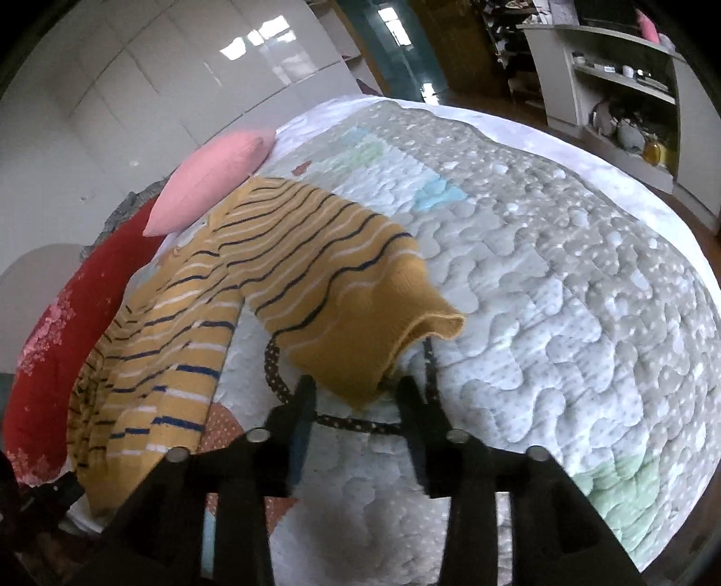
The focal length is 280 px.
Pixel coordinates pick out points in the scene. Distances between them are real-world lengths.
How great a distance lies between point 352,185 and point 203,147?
59.7 centimetres

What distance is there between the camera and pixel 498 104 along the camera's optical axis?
1.539 metres

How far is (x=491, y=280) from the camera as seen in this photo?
140 millimetres

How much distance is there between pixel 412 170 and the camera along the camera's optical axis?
248mm

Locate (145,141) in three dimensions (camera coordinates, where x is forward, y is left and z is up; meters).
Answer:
(1.423, 1.681, 1.370)

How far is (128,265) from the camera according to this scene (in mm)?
664

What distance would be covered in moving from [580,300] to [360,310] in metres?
0.121

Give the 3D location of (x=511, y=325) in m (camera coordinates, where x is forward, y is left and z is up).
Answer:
(0.123, -0.077, -0.006)

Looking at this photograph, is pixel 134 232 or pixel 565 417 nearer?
pixel 565 417

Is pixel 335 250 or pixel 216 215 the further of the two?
pixel 216 215

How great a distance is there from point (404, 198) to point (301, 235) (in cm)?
9.9

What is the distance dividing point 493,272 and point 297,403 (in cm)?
12.2

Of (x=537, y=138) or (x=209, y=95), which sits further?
(x=209, y=95)

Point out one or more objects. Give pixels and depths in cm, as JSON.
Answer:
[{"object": "quilt", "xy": [563, 293], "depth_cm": 11.5}]

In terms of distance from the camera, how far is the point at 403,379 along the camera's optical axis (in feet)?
0.365

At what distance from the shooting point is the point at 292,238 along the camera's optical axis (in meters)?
0.254

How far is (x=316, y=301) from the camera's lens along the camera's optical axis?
0.599 ft

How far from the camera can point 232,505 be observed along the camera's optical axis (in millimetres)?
49
